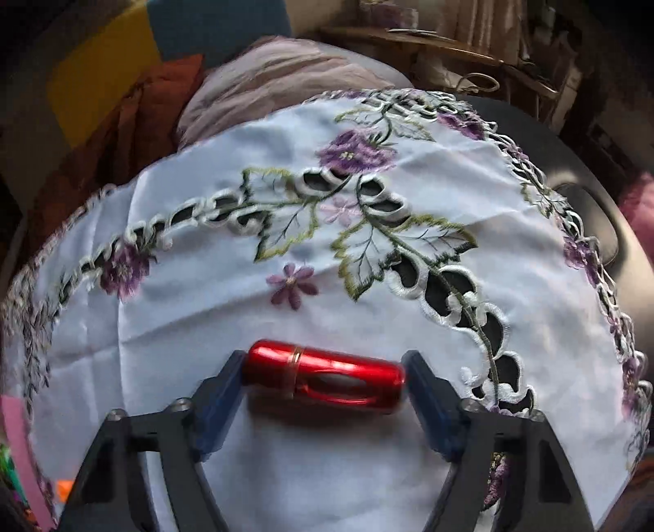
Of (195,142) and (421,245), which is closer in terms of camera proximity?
(421,245)

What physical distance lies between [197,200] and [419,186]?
174 mm

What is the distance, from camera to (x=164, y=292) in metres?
0.14

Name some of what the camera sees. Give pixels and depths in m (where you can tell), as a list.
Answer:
- shiny red metal cylinder (323,376): 0.097 m
- dark chair (589,212)

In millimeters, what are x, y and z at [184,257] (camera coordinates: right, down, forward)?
(-98, -20, 154)

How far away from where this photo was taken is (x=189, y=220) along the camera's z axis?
0.17 m

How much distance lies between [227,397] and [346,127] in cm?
23.3

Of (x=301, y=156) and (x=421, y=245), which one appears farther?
(x=301, y=156)

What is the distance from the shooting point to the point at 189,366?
0.12m

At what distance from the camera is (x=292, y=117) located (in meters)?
0.22

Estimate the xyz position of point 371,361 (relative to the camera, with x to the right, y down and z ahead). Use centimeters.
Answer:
(2.0, 3.2, 10.2)

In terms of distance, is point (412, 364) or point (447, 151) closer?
point (412, 364)

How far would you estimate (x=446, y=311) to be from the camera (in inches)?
5.02

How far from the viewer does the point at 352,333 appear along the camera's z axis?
0.418 ft

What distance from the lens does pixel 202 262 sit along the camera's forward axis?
0.498 ft

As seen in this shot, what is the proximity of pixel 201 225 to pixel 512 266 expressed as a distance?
0.22 m

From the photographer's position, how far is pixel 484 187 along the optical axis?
16.6cm

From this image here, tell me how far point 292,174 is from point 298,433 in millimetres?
174
